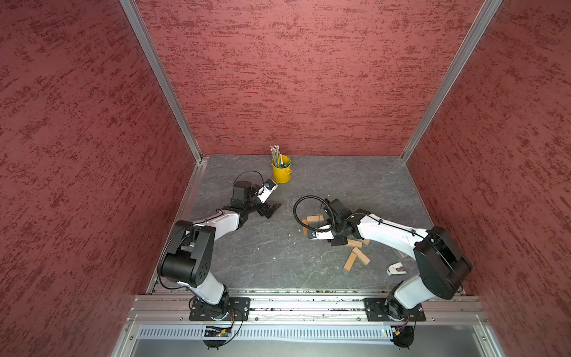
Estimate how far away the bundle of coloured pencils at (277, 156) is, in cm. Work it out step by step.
Physical size: about 11.3 cm
Edges: (275, 144), (279, 167)
Size in the image = sqrt((279 - 275)^2 + (167 - 144)^2) = 23 px
Focal length: about 220 px
Depth = focal length * physical size / size in the image = 220 * 11.3 / 23 = 108.1 cm
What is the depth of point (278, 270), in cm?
84.2
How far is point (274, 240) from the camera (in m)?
0.923
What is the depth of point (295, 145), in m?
1.207
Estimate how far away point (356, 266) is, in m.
0.858
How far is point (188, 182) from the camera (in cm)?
118.1
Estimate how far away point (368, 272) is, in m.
0.844
